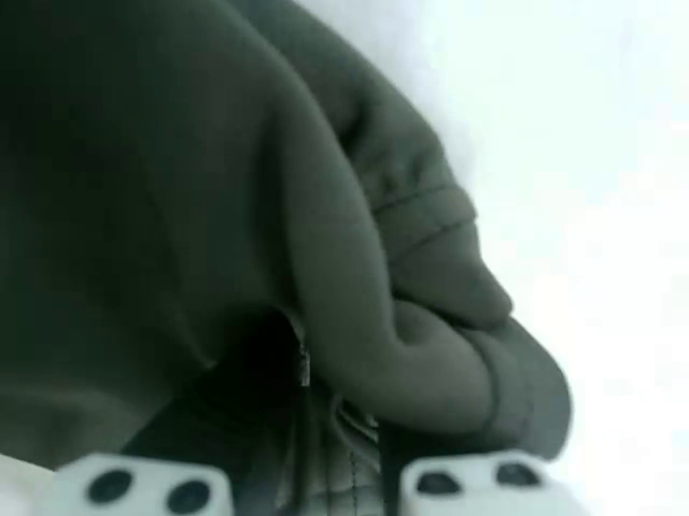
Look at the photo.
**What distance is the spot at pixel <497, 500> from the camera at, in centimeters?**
Around 7.1 centimeters

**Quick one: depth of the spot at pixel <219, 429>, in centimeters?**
Around 8.8 centimeters

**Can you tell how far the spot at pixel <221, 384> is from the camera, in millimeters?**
Around 100 millimeters

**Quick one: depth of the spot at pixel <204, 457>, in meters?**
Around 0.082 meters

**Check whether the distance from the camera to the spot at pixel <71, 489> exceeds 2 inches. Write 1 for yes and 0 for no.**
1

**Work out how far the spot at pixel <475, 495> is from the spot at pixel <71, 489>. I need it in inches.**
Around 2.3 inches

